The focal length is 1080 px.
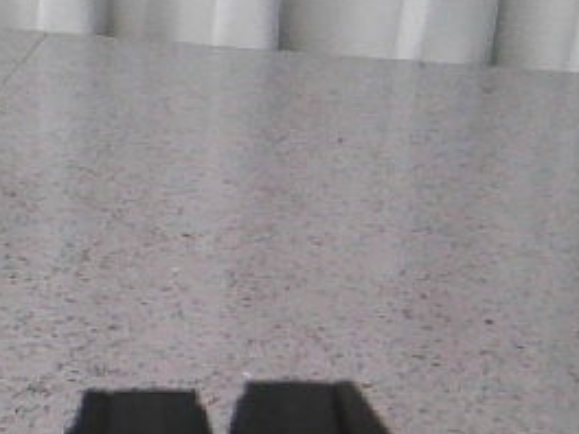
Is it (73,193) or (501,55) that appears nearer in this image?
(73,193)

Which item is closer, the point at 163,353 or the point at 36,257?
the point at 163,353

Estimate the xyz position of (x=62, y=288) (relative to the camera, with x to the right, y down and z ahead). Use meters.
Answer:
(-0.083, 0.026, 0.393)

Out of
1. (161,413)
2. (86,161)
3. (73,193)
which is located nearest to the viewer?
(161,413)

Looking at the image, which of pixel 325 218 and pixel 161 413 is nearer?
pixel 161 413

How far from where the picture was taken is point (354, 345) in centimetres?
37.8

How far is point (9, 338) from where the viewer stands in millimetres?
354

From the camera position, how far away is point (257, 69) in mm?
733

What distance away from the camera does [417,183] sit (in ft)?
1.78

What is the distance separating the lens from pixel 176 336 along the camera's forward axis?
1.213ft

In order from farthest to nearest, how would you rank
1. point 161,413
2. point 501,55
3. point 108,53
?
point 501,55, point 108,53, point 161,413

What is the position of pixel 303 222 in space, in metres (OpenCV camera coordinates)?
(0.006, 0.002, 0.478)

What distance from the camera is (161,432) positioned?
98 millimetres

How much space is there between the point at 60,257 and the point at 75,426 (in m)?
0.32

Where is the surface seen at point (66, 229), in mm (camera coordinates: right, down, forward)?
(-93, 5, 444)

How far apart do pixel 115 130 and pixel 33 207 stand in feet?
0.40

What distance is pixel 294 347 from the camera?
371mm

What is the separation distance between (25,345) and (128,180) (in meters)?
0.17

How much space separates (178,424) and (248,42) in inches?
27.84

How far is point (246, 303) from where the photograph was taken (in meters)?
0.40

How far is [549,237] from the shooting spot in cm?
49.2

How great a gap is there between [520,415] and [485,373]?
2.4 cm

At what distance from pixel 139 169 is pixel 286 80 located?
0.698 feet
